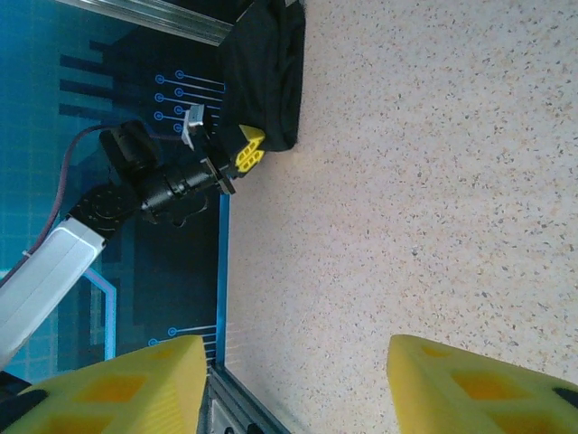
Which of these is closer to the viewer: the spot at pixel (349,64) or the spot at pixel (261,164)?

spot at pixel (349,64)

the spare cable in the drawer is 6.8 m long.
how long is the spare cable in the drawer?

the spare cable is 6.8 m long.

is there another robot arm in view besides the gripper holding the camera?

yes, on the left side

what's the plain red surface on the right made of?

it's not plain red, it's pale and speckled; the material isn't certain

which one closer to camera, the spot at pixel (390,285) or the spot at pixel (302,42)?

spot at pixel (390,285)

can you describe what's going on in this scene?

a robot arm with a yellow-tipped gripper reaches in from the left next to a piece of dark fabric on a pale speckled surface. behind it is a blue panel with circuit-like lines, and two blurry yellow fingers show at the bottom of the view.

Please verify whether the lens is less than 0.7m from the black t-shirt at (265,72).

Yes.

